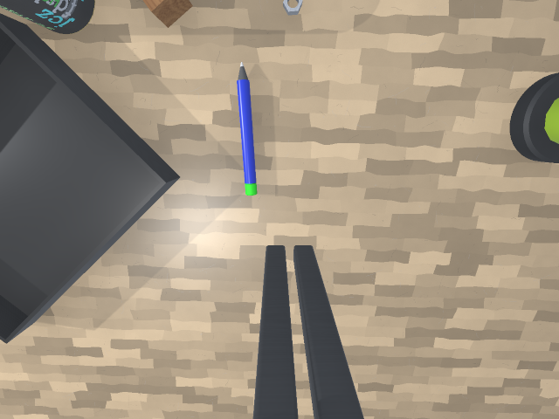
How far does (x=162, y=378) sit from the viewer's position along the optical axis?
38.2 centimetres

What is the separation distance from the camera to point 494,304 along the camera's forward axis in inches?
13.64

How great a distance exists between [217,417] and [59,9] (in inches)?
20.22

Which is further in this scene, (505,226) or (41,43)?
(505,226)

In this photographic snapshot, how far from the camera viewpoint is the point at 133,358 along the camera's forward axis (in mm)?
373

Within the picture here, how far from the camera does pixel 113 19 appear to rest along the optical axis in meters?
0.267

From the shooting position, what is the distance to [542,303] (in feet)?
1.134

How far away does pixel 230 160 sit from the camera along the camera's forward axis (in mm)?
302

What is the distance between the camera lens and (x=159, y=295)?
1.139 feet

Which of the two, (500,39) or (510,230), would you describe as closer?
(500,39)

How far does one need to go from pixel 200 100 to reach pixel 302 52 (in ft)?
0.378

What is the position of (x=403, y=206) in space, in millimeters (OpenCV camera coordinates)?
(142, -4, 314)

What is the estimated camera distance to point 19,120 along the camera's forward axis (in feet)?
0.951

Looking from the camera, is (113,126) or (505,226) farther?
(505,226)

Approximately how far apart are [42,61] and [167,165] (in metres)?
0.134

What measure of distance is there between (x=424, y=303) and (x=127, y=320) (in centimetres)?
38.6

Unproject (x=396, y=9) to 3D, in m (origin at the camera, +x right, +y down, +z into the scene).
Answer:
(0.113, -0.193, 0.263)
